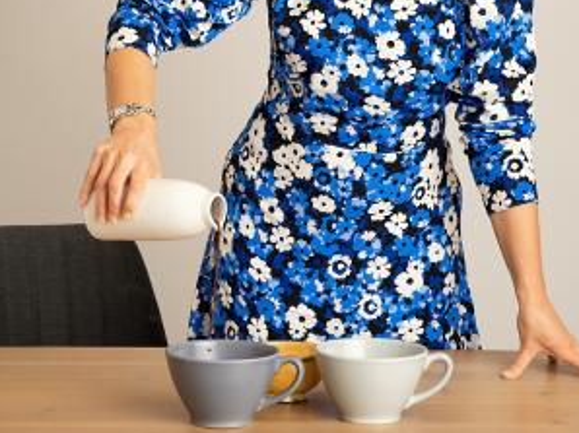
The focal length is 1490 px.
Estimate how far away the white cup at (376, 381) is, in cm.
164.6
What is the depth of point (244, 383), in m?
1.615
